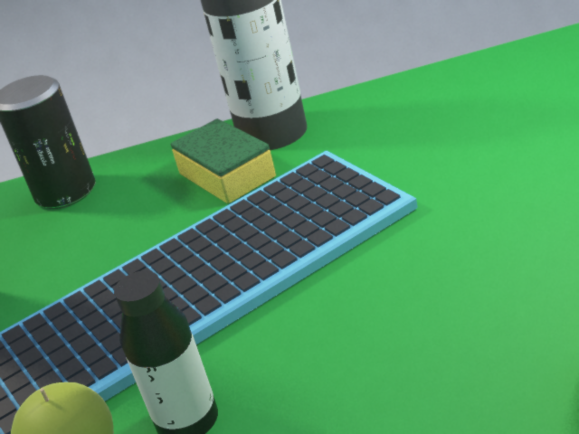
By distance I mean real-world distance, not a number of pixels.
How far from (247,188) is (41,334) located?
0.24 metres

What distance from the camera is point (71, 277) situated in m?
0.82

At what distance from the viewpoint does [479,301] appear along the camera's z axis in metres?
0.69

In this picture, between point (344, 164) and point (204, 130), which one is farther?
point (204, 130)

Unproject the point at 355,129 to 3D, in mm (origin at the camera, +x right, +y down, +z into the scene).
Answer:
(68, -90, 937)

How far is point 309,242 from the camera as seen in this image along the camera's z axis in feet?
2.53

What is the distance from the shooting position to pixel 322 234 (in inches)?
30.34

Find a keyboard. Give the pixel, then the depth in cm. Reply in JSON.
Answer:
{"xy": [203, 276], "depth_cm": 75.6}

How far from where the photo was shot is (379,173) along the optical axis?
862 mm

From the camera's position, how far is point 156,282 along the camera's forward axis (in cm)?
58.0

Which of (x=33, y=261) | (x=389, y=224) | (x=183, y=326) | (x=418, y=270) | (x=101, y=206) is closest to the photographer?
(x=183, y=326)

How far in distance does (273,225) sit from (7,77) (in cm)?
227.5

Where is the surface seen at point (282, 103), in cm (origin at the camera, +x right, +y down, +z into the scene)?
(-0.7, -11.4, 91.3)

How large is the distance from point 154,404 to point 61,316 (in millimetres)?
172

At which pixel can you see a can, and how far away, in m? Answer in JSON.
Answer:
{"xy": [45, 141], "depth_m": 0.878}

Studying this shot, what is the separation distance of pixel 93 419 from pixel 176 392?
2.25 inches

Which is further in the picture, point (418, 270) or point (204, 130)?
point (204, 130)

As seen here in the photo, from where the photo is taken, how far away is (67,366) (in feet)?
2.29

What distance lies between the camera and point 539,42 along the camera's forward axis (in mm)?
1013
